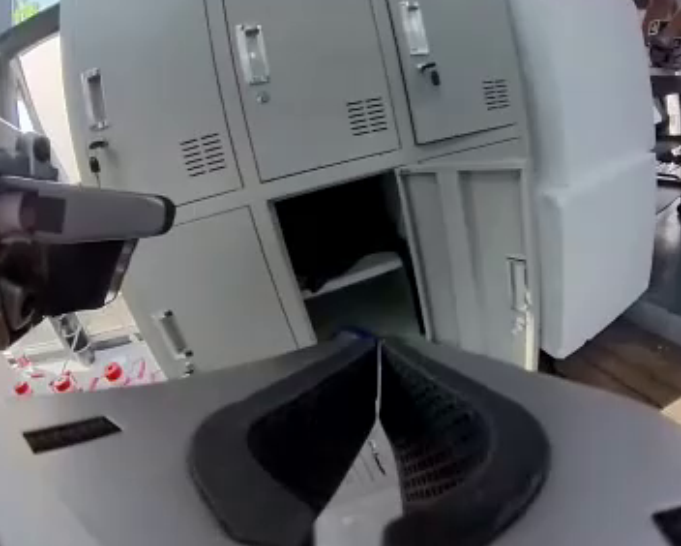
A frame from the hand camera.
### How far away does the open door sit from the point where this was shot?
around 44.8 cm

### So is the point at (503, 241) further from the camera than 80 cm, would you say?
no

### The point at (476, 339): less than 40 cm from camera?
no

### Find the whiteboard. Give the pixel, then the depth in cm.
not in the image

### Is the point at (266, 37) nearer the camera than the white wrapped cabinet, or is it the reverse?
the point at (266, 37)

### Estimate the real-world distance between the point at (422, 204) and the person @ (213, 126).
not in frame

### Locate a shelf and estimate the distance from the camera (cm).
(356, 272), 64.4 cm

